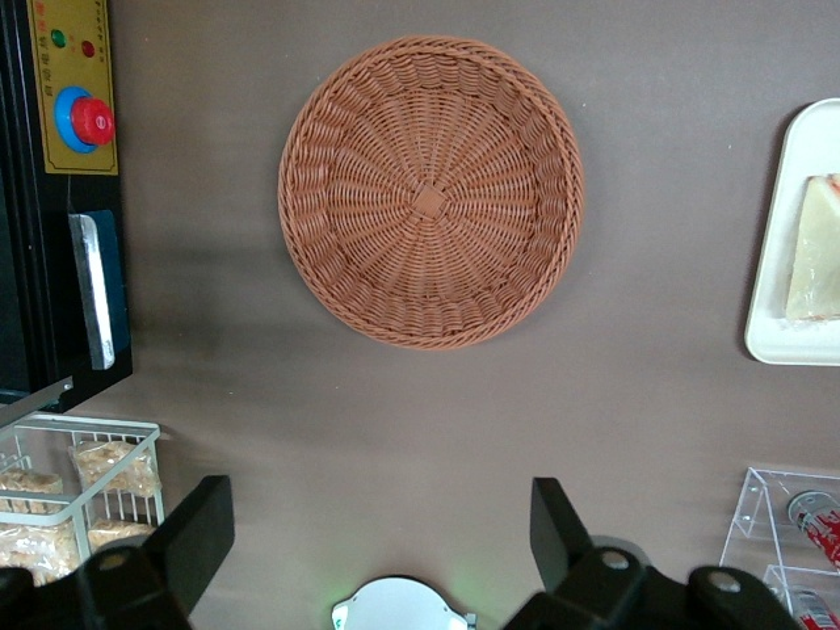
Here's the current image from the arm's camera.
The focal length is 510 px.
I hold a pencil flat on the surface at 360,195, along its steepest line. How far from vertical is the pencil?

about 88°

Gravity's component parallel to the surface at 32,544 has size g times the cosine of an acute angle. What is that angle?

about 84°

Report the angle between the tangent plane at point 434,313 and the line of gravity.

about 38°

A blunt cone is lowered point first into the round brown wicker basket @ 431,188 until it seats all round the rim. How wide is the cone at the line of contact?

about 28 centimetres

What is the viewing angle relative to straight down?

about 18°

